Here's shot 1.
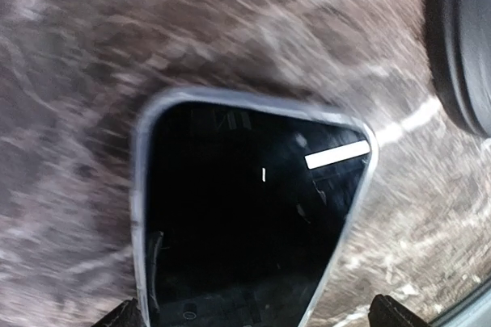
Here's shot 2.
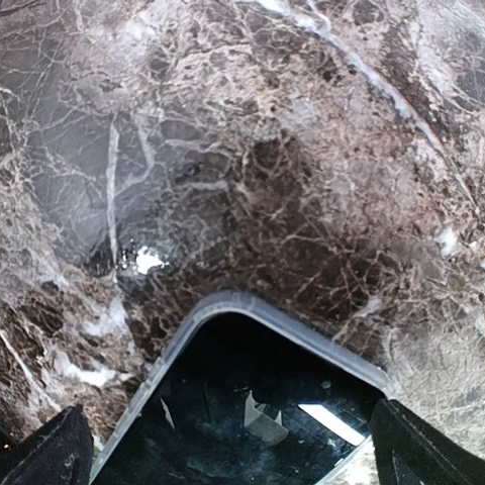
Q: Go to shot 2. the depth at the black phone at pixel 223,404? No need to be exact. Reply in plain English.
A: The picture puts the black phone at pixel 223,404 at a depth of 0.10 m.
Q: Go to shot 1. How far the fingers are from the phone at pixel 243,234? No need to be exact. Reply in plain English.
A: Measured from the fingertips, the phone at pixel 243,234 is 0.03 m away.
